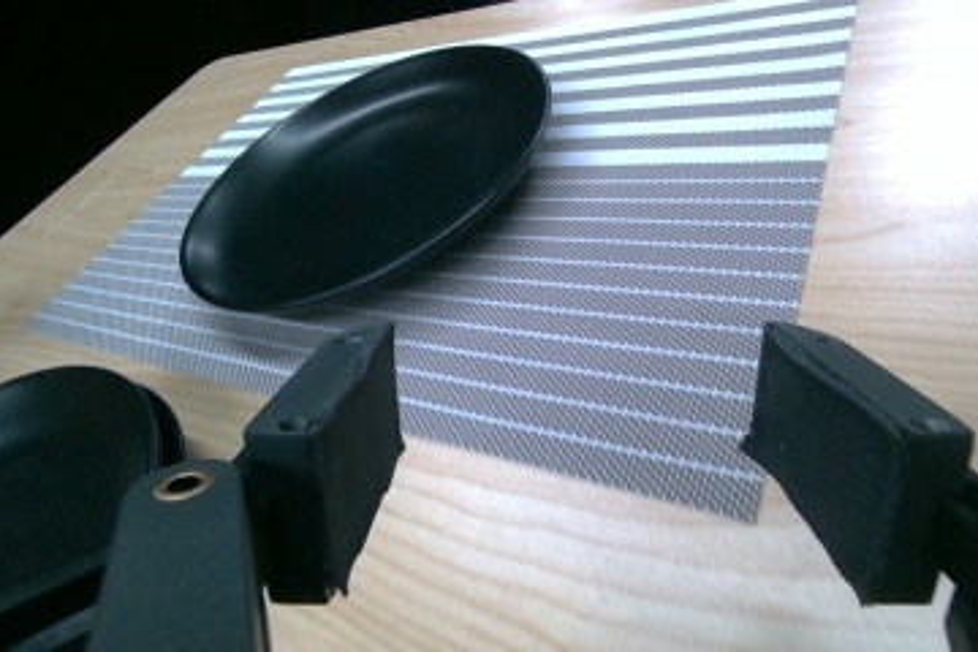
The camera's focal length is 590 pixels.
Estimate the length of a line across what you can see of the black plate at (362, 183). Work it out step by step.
Actual size ≈ 20.1 cm
Edge pixels: (182, 274), (547, 92)
Size in pixels = √((547 - 182)² + (274 - 92)²) = 408 px
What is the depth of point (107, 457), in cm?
23.6
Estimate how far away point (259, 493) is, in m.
0.070
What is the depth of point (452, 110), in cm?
34.4
